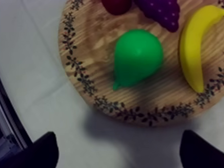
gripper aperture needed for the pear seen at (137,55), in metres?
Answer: approximately 0.062 m
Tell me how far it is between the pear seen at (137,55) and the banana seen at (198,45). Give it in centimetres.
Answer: approximately 8.7 cm
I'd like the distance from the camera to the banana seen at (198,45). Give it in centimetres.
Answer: approximately 24.4 cm
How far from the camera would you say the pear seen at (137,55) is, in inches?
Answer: approximately 9.2 in
